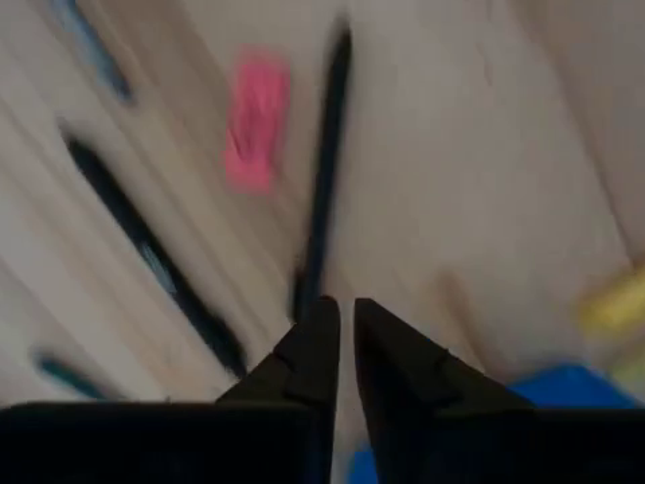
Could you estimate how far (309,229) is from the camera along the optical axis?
194 millimetres

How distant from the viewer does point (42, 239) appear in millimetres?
201

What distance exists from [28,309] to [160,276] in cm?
7.6

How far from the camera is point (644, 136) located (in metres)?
0.177

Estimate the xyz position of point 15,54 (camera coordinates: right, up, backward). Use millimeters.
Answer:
(-126, 77, -175)

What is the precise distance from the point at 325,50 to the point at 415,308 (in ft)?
0.393

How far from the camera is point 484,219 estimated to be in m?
0.191

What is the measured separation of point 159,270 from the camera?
19.8cm

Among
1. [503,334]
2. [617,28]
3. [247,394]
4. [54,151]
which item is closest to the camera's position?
[247,394]

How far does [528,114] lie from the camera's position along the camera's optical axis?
17.6cm

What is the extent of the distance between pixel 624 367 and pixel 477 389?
0.632ft

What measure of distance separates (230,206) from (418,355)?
13.6 centimetres

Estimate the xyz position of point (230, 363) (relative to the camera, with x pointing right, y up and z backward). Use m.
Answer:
(-0.046, -0.061, -0.216)

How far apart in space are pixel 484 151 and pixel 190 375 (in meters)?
0.177

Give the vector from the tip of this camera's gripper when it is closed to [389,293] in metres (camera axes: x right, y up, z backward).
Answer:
(0.023, -0.004, -0.094)

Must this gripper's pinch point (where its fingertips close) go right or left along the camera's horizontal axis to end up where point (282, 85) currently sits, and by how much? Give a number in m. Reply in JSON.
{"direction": "left", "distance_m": 0.024}

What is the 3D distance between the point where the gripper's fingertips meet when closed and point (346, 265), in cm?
9.1

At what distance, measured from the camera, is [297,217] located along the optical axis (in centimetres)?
19.3

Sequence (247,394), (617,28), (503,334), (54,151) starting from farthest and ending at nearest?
(503,334), (54,151), (617,28), (247,394)

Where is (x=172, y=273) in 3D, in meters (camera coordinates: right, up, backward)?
(-0.069, -0.015, -0.200)

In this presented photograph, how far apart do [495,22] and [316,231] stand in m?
0.108

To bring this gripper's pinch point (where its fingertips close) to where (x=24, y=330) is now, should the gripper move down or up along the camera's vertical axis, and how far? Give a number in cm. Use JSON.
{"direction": "down", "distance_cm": 2.5}

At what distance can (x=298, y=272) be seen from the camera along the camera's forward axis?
0.201m

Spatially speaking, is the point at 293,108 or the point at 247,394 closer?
the point at 247,394

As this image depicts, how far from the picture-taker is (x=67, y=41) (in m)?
0.172

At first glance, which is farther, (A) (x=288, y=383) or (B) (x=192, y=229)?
(B) (x=192, y=229)
